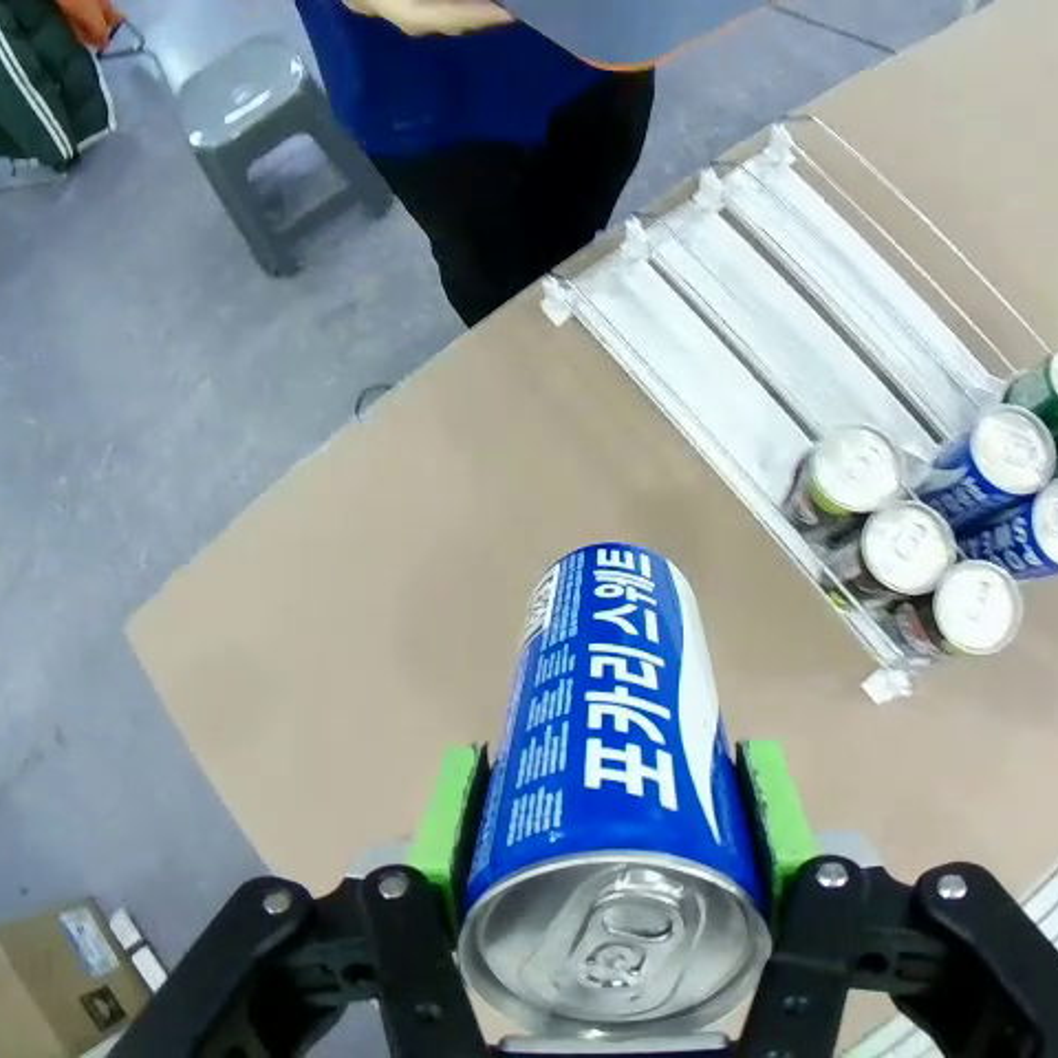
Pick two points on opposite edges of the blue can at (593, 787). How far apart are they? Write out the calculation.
Real size ≈ 4.3 cm
Endpoints: (492, 773), (743, 808)
Apparent size = √((743 − 492)² + (808 − 773)²) = 253 px
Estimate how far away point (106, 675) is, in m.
1.447
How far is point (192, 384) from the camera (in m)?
1.550
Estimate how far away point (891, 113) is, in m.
0.598
